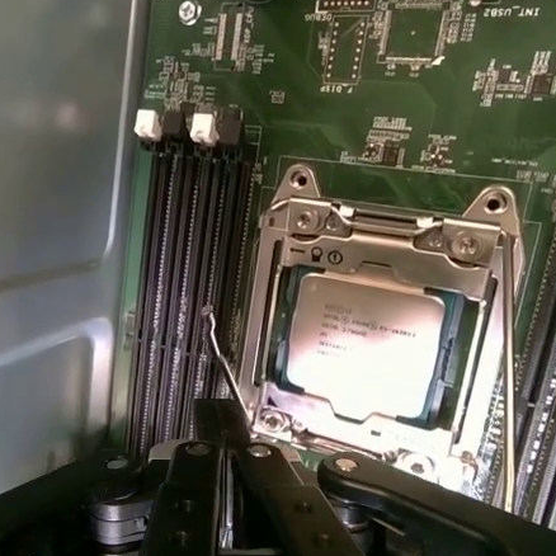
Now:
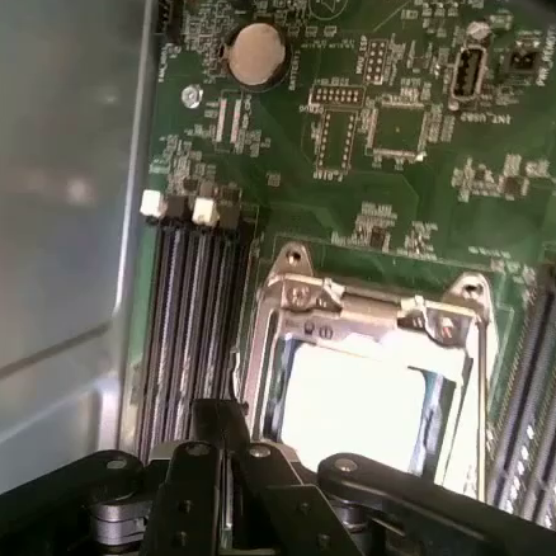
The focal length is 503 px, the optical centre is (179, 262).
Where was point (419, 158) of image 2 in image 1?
[437, 62]
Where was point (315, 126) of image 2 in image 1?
[322, 35]
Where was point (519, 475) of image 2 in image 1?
[547, 405]
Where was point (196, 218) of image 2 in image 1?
[194, 135]
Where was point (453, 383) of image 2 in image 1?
[476, 306]
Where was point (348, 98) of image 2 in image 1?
[358, 2]
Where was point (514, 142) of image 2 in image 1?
[543, 37]
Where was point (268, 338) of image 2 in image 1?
[272, 268]
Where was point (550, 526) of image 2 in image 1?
out of view
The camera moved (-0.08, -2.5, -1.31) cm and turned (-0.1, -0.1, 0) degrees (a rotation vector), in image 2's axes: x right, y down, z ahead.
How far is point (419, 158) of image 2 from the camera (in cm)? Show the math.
Match in image 1: (437, 62)
Lens distortion: small
With the camera's turn undone = (437, 62) rotated by (0.1, 0.1, 0) degrees = (438, 61)
Disparity in y = 61 - 158 = -97 px
Pixels from centre = 61 - 262 = -201 px
Depth = (focal length * move down - pixels from centre * move ahead) / disparity = (503 * (-2.5) - (-201) * (-1.31)) / (-97) = (-1257.5 - 263.31) / (-97) = -1520.81 / (-97) = 15.7 cm
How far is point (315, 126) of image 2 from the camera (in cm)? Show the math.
Match in image 1: (322, 35)
Lens distortion: small
With the camera's turn undone = (322, 35) rotated by (0.1, 0.1, 0) degrees = (323, 34)
Disparity in y = 34 - 126 = -92 px
Pixels from centre = 34 - 262 = -228 px
Depth = (focal length * move down - pixels from centre * move ahead) / disparity = (503 * (-2.5) - (-228) * (-1.31)) / (-92) = (-1257.5 - 298.68) / (-92) = -1556.18 / (-92) = 16.9 cm
